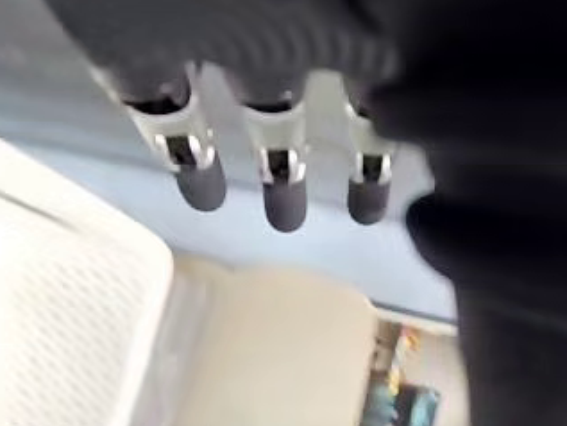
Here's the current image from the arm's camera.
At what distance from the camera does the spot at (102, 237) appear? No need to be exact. 49 cm
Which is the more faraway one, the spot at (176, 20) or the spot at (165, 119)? the spot at (165, 119)
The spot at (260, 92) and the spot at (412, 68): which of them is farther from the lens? the spot at (260, 92)
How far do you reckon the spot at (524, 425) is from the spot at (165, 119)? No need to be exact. 12 cm
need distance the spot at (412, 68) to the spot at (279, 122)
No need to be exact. 9 cm
